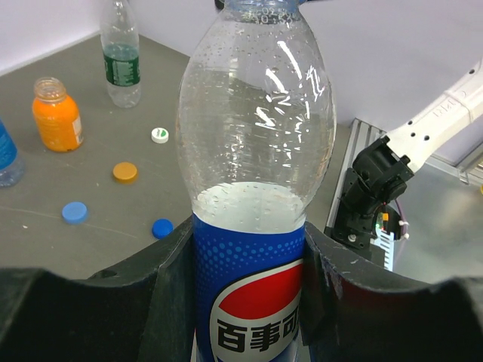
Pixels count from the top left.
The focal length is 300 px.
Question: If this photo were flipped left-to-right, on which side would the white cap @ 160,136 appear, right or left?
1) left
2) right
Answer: 2

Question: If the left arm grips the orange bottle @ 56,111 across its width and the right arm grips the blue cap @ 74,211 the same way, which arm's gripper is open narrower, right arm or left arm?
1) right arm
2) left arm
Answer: 1

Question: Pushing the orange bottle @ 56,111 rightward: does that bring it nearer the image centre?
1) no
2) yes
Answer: 2

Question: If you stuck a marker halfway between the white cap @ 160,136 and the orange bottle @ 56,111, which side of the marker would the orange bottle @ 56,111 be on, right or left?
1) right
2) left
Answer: 2

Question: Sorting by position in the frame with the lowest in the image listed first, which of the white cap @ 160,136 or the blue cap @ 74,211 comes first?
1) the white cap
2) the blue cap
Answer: 2

